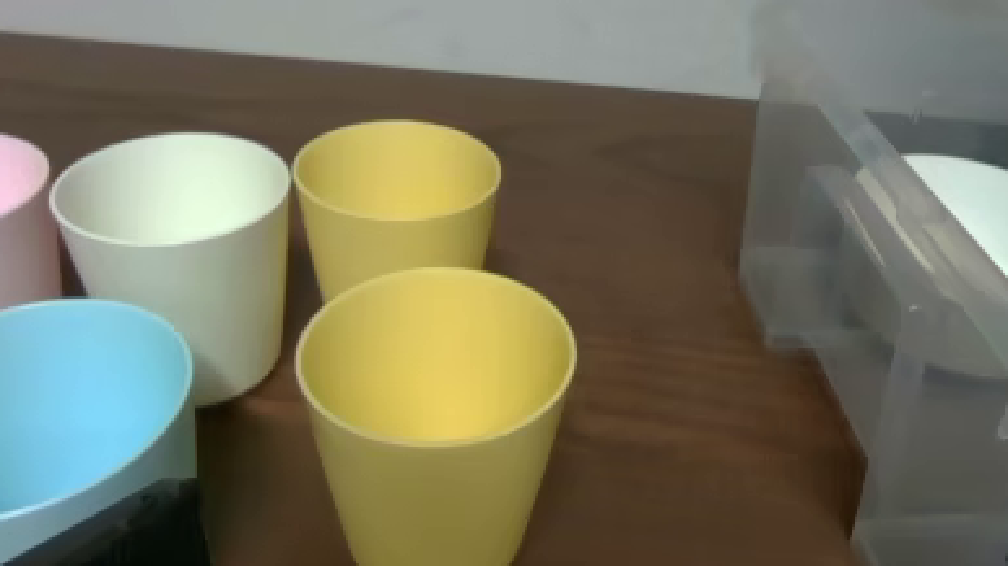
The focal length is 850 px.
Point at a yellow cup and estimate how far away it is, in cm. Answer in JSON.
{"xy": [437, 351], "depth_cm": 27.3}
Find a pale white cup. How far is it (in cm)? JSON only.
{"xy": [170, 203], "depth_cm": 32.5}
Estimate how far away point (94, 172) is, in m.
0.301
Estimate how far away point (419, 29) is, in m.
0.584
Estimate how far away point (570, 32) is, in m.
0.587
